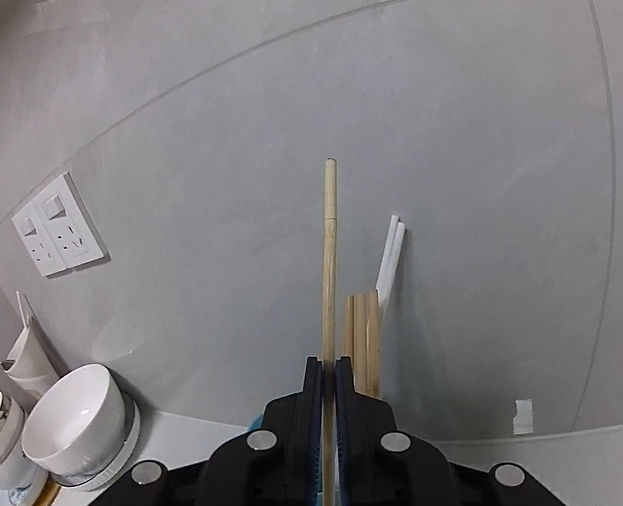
### Could you estimate how far the spot at pixel (58, 328) is from the camera? Use a full sentence.
The estimated depth of the spot at pixel (58, 328) from the camera is 44.7 centimetres.

### Tell me how far into the scene the spot at pixel (225, 187) sits, measured from the camera. Use a full sentence.
The spot at pixel (225, 187) is at a depth of 22.3 centimetres.

### How far is the spot at pixel (597, 239) from where the picture was taken? Use a full sentence.
From the viewpoint of this photo, the spot at pixel (597, 239) is 15.7 centimetres away.

